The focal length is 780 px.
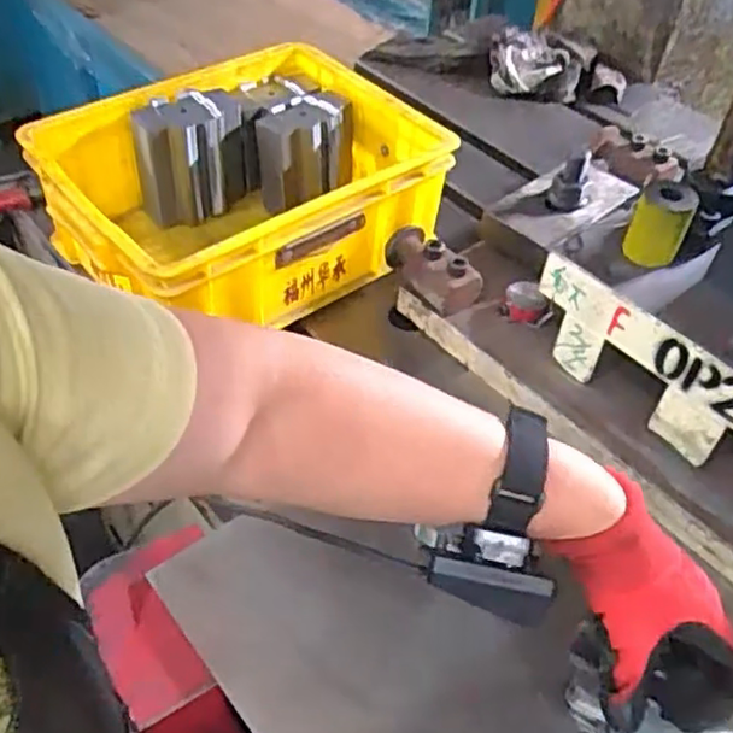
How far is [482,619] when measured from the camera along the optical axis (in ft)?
1.809

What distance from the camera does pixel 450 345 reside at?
0.749 meters

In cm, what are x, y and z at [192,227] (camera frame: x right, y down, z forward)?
(-20.6, -16.4, 91.7)

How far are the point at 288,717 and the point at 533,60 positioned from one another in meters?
0.998

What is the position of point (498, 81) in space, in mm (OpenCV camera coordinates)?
(195, -424, 1174)

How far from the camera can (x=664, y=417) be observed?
2.084 ft

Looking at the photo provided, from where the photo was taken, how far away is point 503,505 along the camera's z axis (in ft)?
1.399

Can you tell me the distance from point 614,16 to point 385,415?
106.8cm

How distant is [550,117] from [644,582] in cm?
87.0

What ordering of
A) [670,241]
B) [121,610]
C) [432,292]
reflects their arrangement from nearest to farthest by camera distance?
[121,610] < [670,241] < [432,292]

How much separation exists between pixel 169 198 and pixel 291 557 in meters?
0.492

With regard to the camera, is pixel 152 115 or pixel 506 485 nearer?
pixel 506 485

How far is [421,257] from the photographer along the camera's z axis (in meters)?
0.764

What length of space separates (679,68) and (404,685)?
1.175 m

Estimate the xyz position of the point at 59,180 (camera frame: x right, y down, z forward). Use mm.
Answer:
(-303, -184, 763)

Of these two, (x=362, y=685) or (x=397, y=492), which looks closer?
(x=397, y=492)

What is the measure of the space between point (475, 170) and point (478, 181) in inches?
0.63

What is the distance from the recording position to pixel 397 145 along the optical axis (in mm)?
866

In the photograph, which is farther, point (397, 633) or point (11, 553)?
point (397, 633)

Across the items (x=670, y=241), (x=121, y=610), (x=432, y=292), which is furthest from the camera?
(x=432, y=292)

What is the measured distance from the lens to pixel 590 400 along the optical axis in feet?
2.232

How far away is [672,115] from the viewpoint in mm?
1201

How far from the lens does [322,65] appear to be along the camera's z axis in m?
0.970
